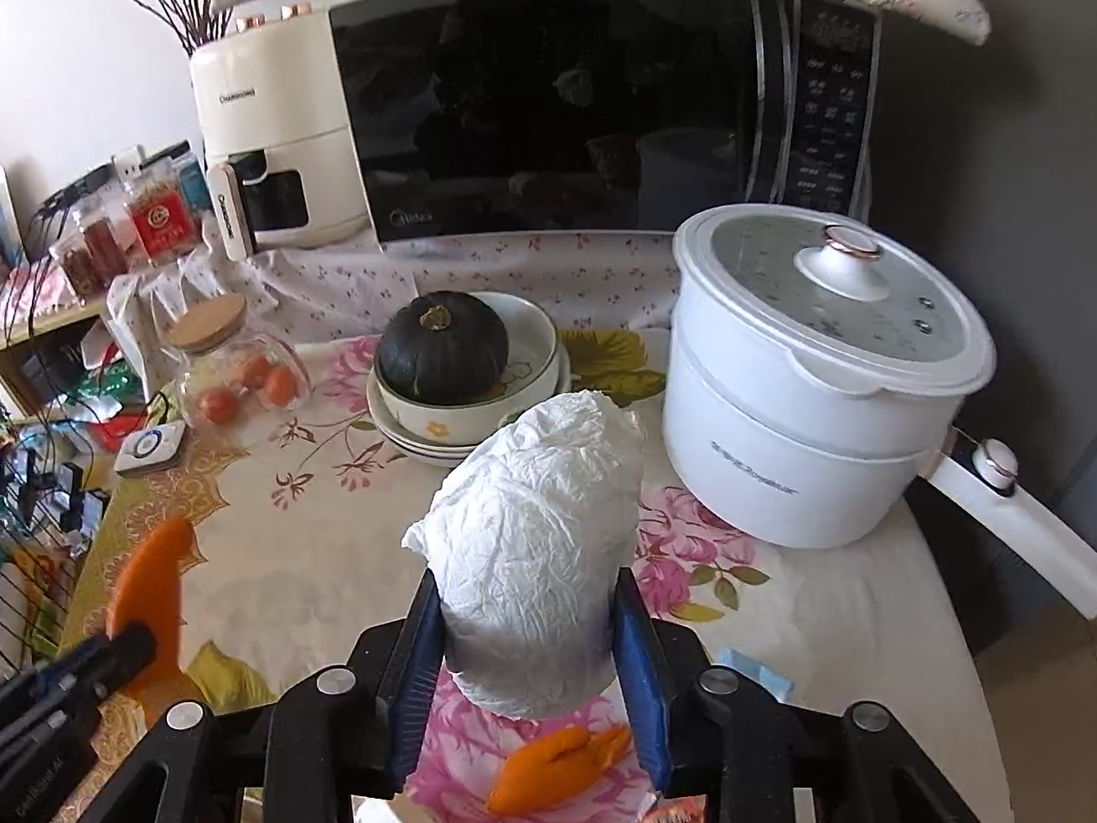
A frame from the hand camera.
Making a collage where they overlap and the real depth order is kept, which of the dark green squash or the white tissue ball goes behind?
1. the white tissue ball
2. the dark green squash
2
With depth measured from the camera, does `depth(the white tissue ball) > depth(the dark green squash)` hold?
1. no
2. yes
1
